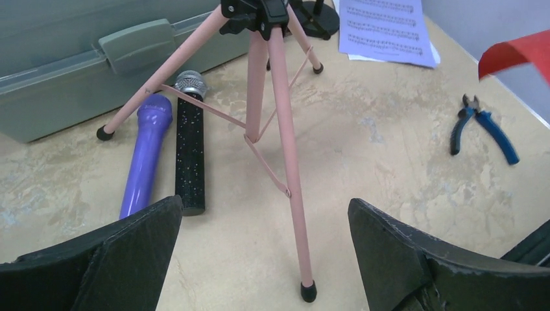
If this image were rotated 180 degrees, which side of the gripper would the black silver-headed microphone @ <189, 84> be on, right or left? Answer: Right.
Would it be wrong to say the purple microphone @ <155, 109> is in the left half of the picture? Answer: No.
